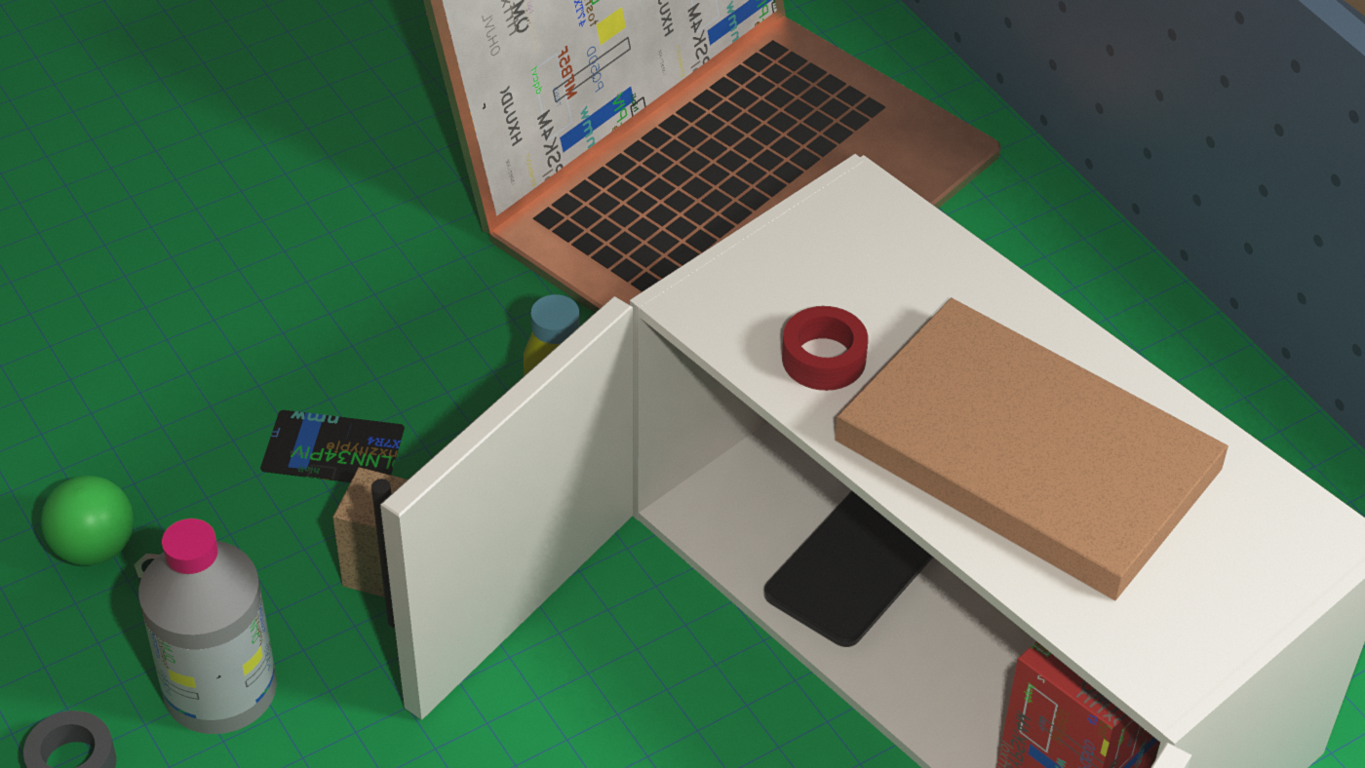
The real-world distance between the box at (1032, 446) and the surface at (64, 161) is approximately 0.82 metres.
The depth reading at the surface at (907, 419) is 1.41 metres.
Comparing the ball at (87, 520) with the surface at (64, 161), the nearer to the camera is the ball at (87, 520).
